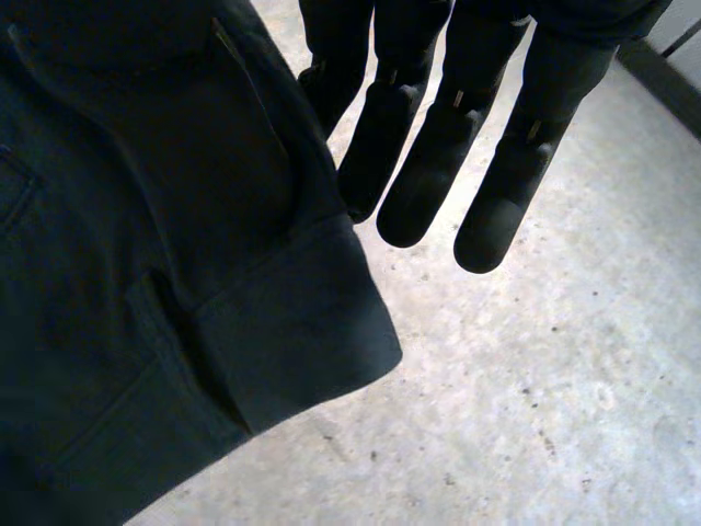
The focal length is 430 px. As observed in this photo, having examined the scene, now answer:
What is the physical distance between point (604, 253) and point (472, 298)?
33.6 cm

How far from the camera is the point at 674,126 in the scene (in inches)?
43.95

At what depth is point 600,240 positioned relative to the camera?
2.767 ft

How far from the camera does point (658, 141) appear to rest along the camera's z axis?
1061mm

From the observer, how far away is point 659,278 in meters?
0.85

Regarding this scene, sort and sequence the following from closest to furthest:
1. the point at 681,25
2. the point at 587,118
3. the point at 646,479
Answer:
1. the point at 646,479
2. the point at 587,118
3. the point at 681,25

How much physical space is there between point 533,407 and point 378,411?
25.1 cm

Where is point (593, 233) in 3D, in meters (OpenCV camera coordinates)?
(0.486, -0.050, 0.846)

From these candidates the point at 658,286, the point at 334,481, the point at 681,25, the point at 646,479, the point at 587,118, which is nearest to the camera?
the point at 334,481

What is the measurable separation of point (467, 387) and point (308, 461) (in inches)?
9.91

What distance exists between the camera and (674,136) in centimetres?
109.5

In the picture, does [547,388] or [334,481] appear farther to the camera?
[547,388]

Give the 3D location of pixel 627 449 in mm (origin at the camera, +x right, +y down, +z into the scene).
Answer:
(434, 295, 662)

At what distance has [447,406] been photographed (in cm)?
60.3

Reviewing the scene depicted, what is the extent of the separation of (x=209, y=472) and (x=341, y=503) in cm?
15.9

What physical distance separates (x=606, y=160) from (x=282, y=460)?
36.29 inches

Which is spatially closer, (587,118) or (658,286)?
(658,286)

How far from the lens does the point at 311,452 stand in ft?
1.73

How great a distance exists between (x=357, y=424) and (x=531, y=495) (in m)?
0.27

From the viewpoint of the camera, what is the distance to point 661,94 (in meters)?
1.16

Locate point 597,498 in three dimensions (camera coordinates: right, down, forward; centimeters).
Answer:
(36.1, 34.3, 61.5)

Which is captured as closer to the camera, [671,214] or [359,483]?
[359,483]

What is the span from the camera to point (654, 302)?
817mm
